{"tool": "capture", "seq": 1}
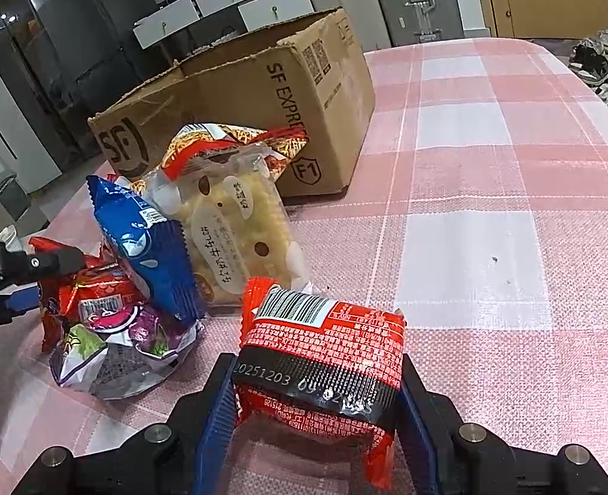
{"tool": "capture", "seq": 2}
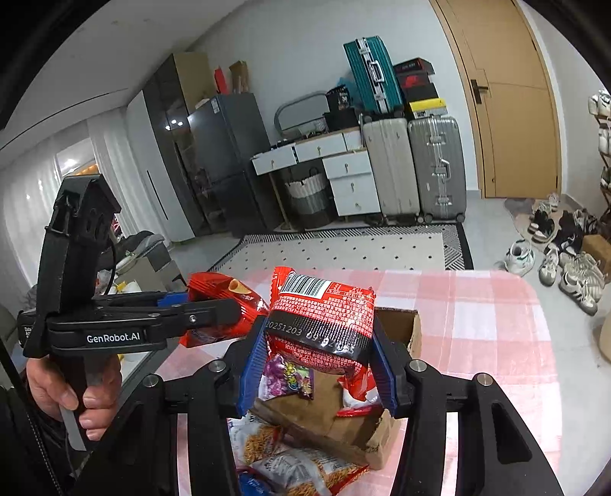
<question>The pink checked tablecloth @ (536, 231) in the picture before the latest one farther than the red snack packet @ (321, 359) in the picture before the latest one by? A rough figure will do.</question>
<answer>The pink checked tablecloth @ (536, 231) in the picture before the latest one is more remote from the camera than the red snack packet @ (321, 359) in the picture before the latest one by 83 mm.</answer>
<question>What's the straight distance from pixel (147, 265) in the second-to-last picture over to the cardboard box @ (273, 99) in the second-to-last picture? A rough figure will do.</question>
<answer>Straight-line distance, pixel (147, 265) in the second-to-last picture to the cardboard box @ (273, 99) in the second-to-last picture: 131 mm.</answer>
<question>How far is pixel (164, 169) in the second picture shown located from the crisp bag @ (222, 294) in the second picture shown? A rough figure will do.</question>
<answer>Going straight from pixel (164, 169) in the second picture shown to the crisp bag @ (222, 294) in the second picture shown covers 3393 mm.</answer>
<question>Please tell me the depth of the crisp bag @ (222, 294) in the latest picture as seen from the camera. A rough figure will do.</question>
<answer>The camera is separated from the crisp bag @ (222, 294) in the latest picture by 190 mm.</answer>
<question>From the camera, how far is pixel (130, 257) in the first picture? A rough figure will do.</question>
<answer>Judging by eye, pixel (130, 257) in the first picture is 157 mm from the camera.</answer>
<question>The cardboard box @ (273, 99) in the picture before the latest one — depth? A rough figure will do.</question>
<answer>Along the camera's viewing axis, the cardboard box @ (273, 99) in the picture before the latest one is 222 mm out.</answer>
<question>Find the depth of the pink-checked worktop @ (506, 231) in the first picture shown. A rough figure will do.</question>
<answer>In camera coordinates, the pink-checked worktop @ (506, 231) in the first picture shown has a depth of 190 mm.</answer>
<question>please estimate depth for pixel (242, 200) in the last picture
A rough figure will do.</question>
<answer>Pixel (242, 200) in the last picture has a depth from the camera of 2400 mm.</answer>
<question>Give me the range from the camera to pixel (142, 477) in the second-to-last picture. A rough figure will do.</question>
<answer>Along the camera's viewing axis, pixel (142, 477) in the second-to-last picture is 59 mm out.</answer>
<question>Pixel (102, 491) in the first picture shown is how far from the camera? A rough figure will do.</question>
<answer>Measured from the camera, pixel (102, 491) in the first picture shown is 57 mm away.</answer>
